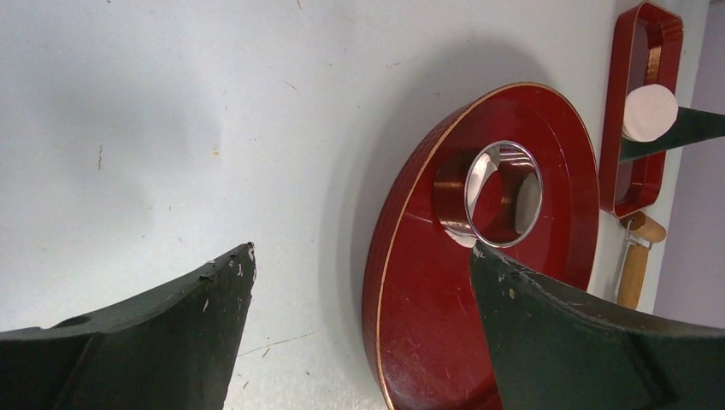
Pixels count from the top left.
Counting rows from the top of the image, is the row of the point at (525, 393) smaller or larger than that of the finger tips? The row number is larger for the point at (525, 393).
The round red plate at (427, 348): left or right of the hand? Easy: right.
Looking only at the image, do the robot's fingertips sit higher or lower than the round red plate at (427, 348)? The robot's fingertips are higher in the image.
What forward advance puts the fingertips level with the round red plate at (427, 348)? Looks like 16 millimetres.
